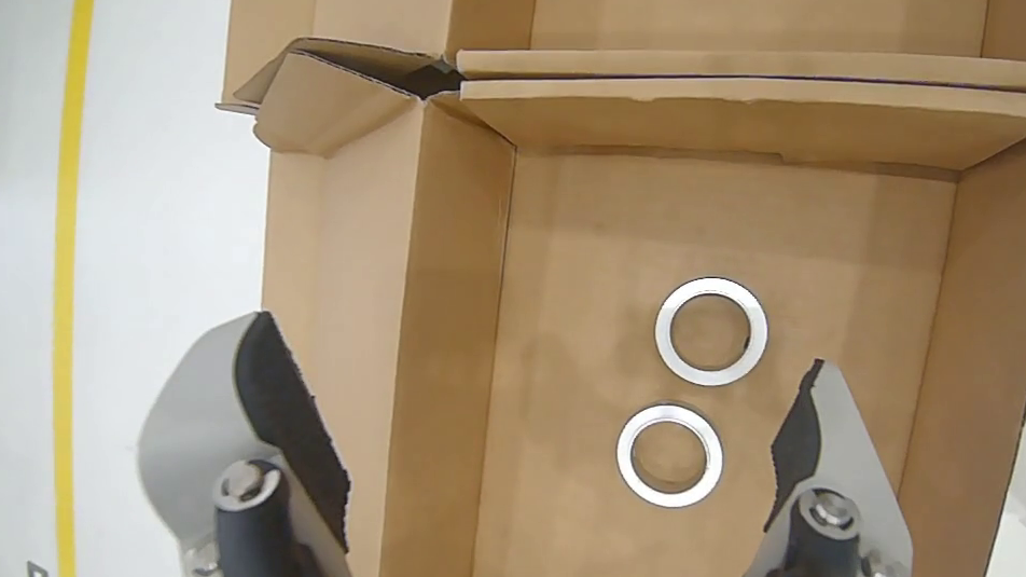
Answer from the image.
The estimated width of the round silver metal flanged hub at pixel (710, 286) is 0.05 meters.
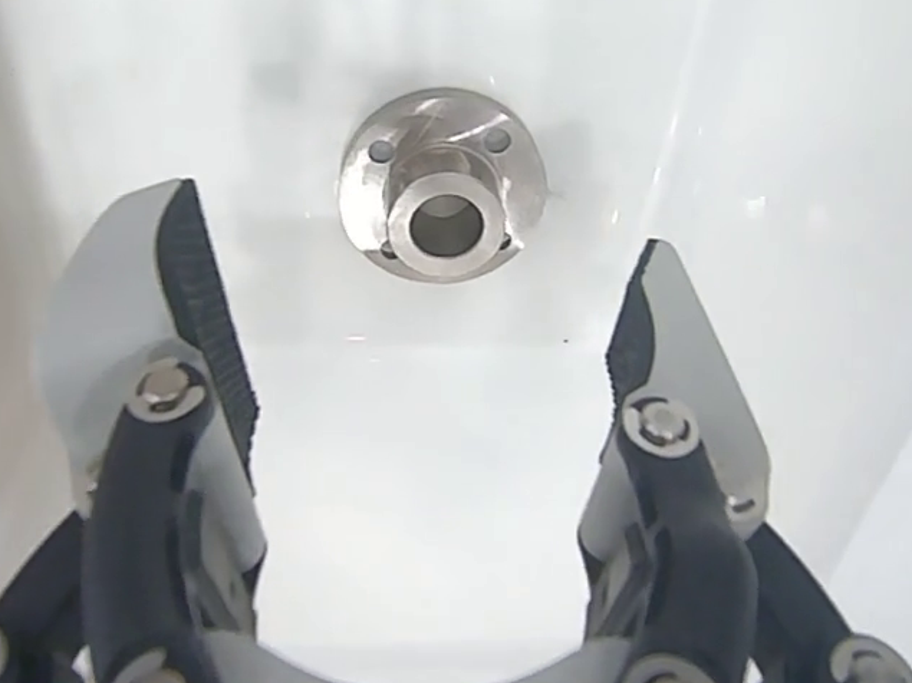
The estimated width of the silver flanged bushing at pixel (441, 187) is 0.05 meters.
